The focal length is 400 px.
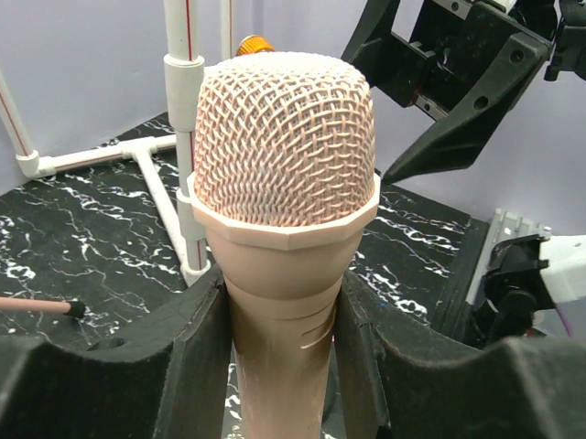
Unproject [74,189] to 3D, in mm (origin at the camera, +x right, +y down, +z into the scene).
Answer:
(-384, -52, 689)

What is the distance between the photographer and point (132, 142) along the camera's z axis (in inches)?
29.97

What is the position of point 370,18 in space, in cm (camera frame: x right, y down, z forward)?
(6.0, -15.5, 30.5)

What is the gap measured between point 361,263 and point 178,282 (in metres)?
0.278

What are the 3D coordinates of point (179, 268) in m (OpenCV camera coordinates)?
(-0.168, 0.072, 0.581)

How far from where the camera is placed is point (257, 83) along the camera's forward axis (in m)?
0.080

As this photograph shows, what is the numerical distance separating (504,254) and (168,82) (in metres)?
0.424

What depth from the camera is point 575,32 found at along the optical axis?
11.21 inches

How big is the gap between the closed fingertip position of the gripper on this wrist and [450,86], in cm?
24.4

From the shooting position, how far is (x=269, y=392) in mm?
129

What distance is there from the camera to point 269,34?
78.3 centimetres

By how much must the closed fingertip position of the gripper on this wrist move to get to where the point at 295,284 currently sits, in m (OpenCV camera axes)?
(0.004, -0.003, -0.052)

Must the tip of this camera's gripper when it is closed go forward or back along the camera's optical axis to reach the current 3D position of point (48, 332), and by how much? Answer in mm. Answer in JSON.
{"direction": "forward", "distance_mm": 334}

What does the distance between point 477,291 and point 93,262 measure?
0.573 metres

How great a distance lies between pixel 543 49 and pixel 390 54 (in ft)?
0.400

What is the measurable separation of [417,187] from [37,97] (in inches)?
27.77

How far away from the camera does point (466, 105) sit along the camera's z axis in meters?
0.265

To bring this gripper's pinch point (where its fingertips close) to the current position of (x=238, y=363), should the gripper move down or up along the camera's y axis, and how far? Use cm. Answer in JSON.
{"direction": "down", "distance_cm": 3.0}

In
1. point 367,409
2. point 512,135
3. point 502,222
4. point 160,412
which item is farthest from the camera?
point 502,222

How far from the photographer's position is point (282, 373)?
12.2 cm

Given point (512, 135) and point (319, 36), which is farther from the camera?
point (319, 36)

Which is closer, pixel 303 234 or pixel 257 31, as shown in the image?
pixel 303 234

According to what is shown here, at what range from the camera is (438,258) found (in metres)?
0.649

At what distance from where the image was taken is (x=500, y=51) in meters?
0.248

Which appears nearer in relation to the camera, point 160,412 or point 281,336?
point 160,412

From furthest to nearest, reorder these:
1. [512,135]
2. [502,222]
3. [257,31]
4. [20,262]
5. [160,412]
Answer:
[257,31], [502,222], [512,135], [20,262], [160,412]

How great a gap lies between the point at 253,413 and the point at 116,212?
0.591 meters
